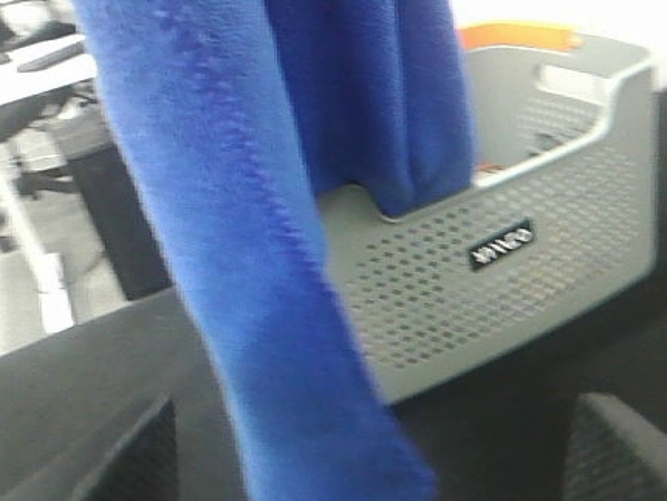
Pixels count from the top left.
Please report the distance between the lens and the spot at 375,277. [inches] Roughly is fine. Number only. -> 18
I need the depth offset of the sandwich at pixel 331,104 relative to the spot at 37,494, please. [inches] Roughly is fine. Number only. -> not found
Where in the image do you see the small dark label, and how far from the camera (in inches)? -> 502,246, 19 inches
